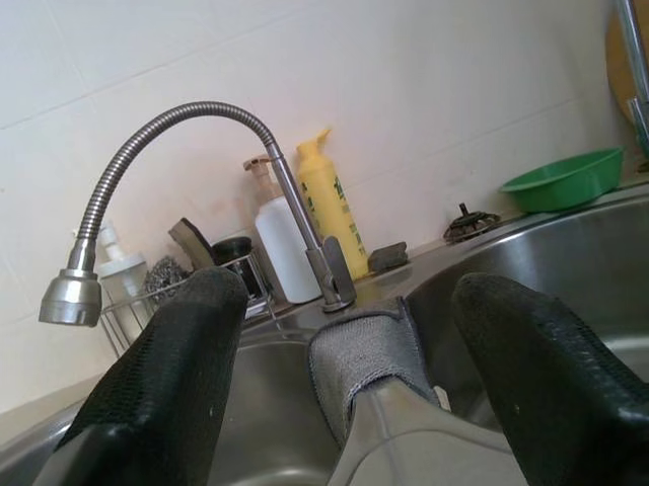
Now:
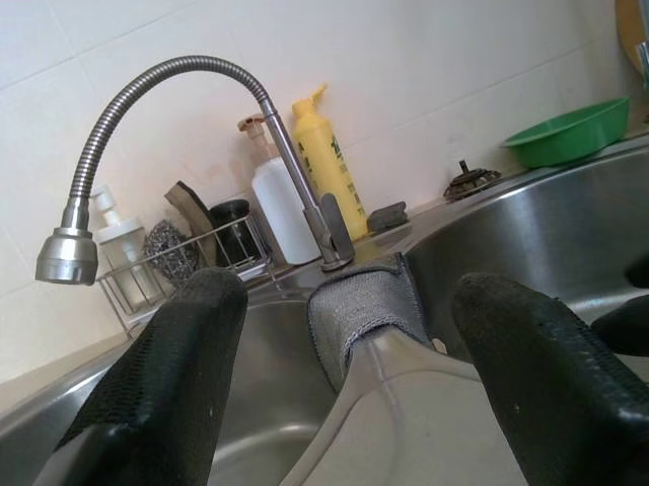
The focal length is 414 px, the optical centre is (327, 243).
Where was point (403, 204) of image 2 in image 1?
[403, 244]
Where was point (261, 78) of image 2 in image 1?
[267, 120]
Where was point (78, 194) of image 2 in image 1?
[86, 236]
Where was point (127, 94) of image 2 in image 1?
[139, 138]
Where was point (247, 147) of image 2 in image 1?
[252, 186]
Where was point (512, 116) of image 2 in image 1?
[510, 161]
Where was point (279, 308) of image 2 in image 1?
[279, 349]
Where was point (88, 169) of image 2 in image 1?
[97, 211]
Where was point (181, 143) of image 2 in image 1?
[186, 180]
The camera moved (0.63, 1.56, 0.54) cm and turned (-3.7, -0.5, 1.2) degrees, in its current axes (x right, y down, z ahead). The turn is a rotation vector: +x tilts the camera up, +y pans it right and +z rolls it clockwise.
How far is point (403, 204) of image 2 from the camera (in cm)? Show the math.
Same point in image 1: (403, 244)
Lens distortion: small
Corrected for the turn = (403, 244) rotated by (3.7, 0.5, -1.2) degrees = (407, 216)
Disparity in y = 216 − 204 = 12 px
Pixels from centre = 216 − 243 = -27 px
Depth = (focal length × move down − pixels from centre × move ahead) ÷ disparity = (414 × 1.56 − (-27) × 0.54) ÷ 12 = (645.84 − (-14.58)) ÷ 12 = 660.42 ÷ 12 = 55.0 cm
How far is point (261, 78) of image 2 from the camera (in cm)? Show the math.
Same point in image 1: (267, 120)
Lens distortion: small
Corrected for the turn = (267, 120) rotated by (3.7, 0.5, -1.2) degrees = (267, 92)
Disparity in y = 92 − 78 = 14 px
Pixels from centre = 92 − 243 = -151 px
Depth = (focal length × move down − pixels from centre × move ahead) ÷ disparity = (414 × 1.56 − (-151) × 0.54) ÷ 14 = (645.84 − (-81.54)) ÷ 14 = 727.38 ÷ 14 = 52.0 cm
